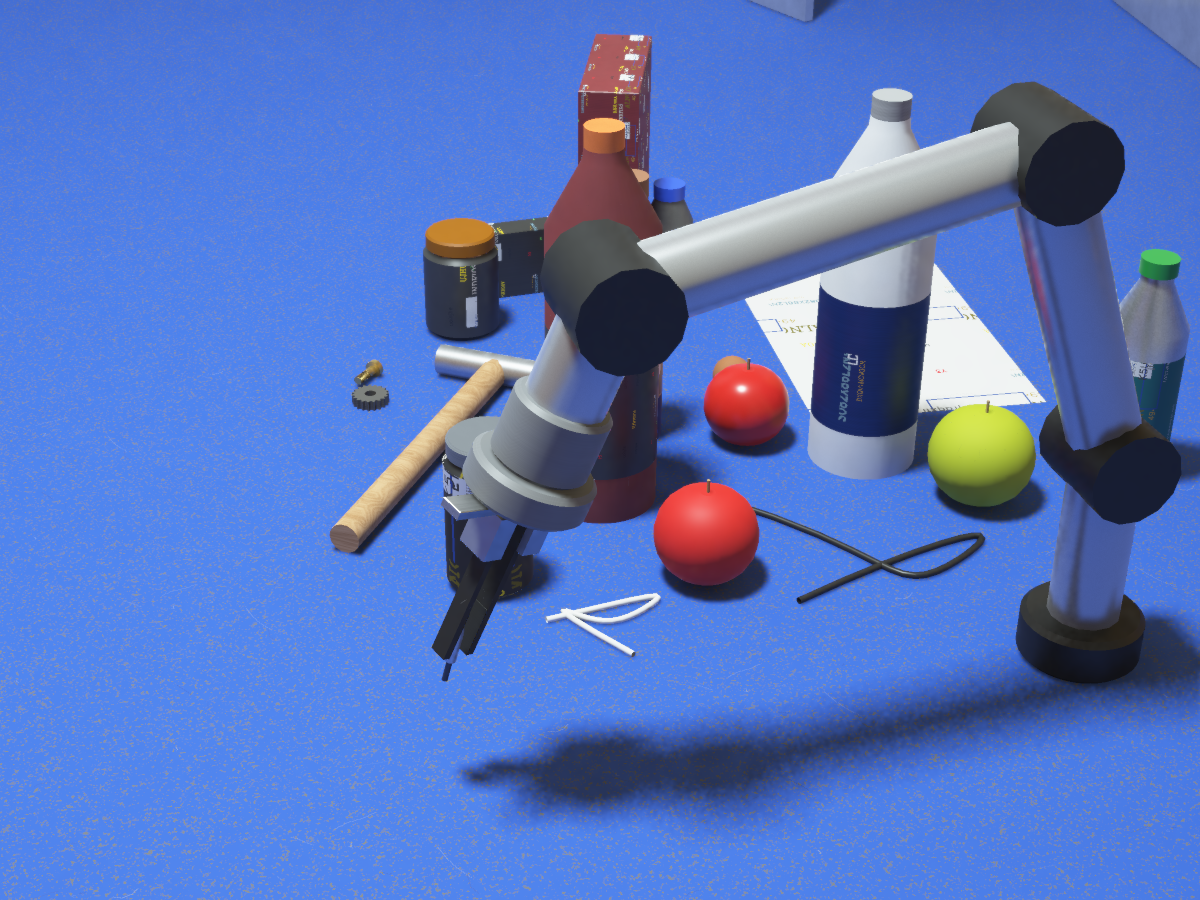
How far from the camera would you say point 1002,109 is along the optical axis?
111.4 cm

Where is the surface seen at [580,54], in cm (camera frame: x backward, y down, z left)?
(-246.9, -52.0, 2.6)

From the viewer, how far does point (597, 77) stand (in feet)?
5.577

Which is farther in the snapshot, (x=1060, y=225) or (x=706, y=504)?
(x=706, y=504)

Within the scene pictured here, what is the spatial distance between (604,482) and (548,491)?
0.372m

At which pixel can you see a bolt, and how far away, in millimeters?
(369, 372), 1664 millimeters

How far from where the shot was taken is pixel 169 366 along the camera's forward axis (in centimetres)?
169.2

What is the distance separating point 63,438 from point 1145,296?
2.916 feet

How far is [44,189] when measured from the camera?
205.1cm

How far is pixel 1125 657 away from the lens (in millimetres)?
1287

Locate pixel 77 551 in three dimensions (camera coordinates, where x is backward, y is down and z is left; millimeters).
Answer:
(-1428, 77, 397)

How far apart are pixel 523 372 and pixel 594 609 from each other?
0.342 metres

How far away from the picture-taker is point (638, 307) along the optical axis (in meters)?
1.023

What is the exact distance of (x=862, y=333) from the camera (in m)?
1.465

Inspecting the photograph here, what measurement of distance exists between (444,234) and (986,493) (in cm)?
55.7

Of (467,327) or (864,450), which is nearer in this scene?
(864,450)

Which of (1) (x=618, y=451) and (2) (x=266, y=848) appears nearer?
(2) (x=266, y=848)

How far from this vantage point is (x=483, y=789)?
1193mm
